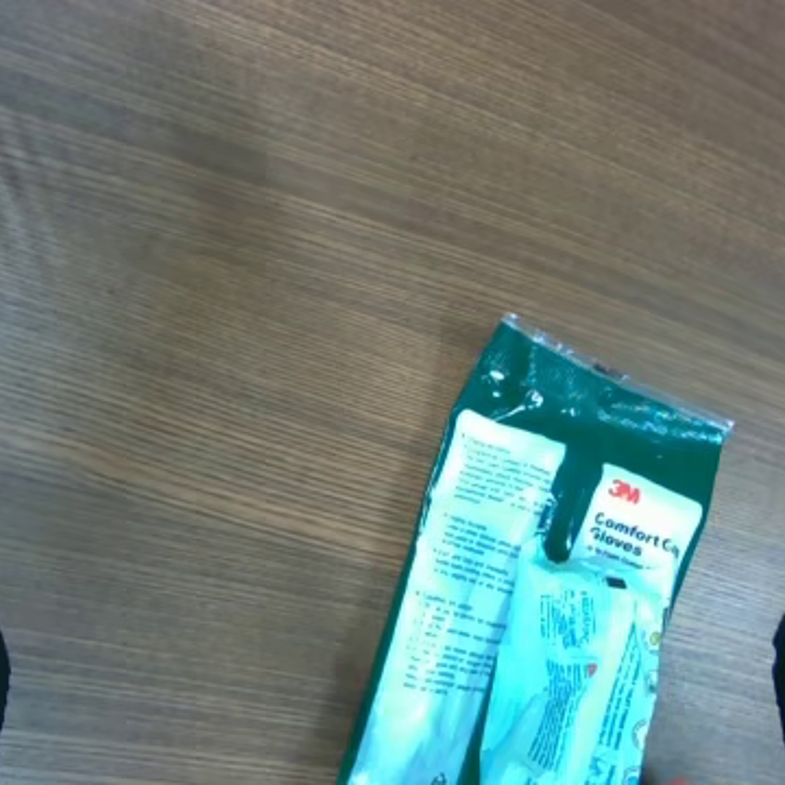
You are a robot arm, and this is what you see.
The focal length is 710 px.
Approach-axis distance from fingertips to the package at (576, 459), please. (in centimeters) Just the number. 20.0
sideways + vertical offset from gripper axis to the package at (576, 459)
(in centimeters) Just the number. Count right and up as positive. [+7.5, -9.2]
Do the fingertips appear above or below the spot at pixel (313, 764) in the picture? above
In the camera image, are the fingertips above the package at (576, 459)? no
